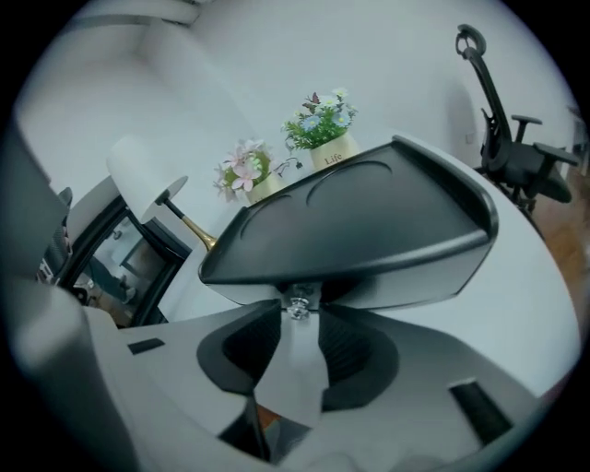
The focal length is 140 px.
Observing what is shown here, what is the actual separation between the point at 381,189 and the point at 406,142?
63 millimetres

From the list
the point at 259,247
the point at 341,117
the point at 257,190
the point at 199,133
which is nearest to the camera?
the point at 259,247

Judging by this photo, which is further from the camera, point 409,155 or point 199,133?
point 199,133

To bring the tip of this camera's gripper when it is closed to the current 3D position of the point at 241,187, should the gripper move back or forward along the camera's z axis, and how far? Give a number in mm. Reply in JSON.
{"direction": "forward", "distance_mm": 178}

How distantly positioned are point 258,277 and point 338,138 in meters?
0.314

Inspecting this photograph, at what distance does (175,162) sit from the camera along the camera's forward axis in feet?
2.038

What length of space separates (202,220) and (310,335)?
0.867 metres

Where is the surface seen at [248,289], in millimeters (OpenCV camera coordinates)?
(-44, 50, 118)

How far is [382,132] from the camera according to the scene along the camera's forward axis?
1.230 ft

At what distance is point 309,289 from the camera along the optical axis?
0.098 metres

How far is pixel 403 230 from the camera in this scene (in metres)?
0.060

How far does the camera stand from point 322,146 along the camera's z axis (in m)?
0.279

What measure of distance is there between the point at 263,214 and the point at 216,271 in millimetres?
90

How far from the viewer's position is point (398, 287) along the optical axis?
0.065m

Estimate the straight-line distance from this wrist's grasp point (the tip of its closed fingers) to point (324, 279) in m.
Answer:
0.048

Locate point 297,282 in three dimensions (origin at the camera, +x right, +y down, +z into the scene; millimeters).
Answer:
(0, 35, 98)

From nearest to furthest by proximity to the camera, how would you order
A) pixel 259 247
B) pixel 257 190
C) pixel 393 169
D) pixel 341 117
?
1. pixel 393 169
2. pixel 259 247
3. pixel 341 117
4. pixel 257 190

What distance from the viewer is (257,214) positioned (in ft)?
0.611

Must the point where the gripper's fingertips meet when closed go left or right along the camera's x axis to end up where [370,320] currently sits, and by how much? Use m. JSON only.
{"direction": "right", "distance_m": 0.048}

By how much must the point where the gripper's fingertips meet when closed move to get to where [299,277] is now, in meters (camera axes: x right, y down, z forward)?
(0.009, -0.023, -0.011)

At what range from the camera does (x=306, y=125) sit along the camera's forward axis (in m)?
0.236

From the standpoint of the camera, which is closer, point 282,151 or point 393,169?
point 393,169

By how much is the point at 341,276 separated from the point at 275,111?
1192mm

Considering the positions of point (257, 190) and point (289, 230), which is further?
point (257, 190)

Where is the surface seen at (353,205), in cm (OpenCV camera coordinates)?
(4.7, -2.4, 11.0)

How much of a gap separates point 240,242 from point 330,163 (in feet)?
0.887

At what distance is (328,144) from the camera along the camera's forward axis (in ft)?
0.892
